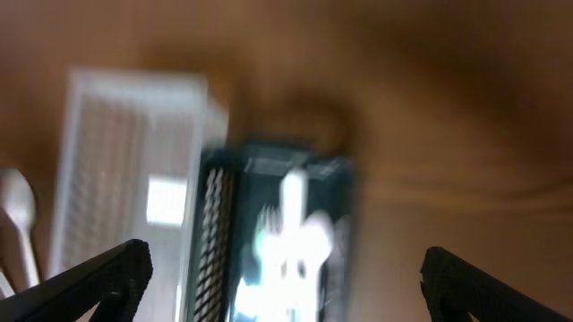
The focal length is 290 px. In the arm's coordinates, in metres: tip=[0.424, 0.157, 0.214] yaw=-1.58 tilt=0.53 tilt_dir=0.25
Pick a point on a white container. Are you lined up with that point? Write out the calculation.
White container: pixel (144, 121)
Spot straight below the gripper: (315, 209)
Error right in the image ≈ -0.201 m
Error up in the image ≈ 0.099 m
Image right, in the arm's axes = (cos(yaw), sin(yaw)) = (cos(-1.58), sin(-1.58)) = (-0.009, -1.000)
Image up, in the arm's axes = (-sin(yaw), cos(yaw)) = (1.000, -0.009)
Move = error right × image right + error up × image up = -0.201 × (-0.009, -1.000) + 0.099 × (1.000, -0.009) = (0.101, 0.200) m
New position = tip + move = (0.424, 0.157) + (0.101, 0.200) = (0.525, 0.357) m
Length of the move = √(0.101² + 0.200²) = 0.224 m
Lined up (within 0.02 m)? 0.224 ≥ 0.02, so no
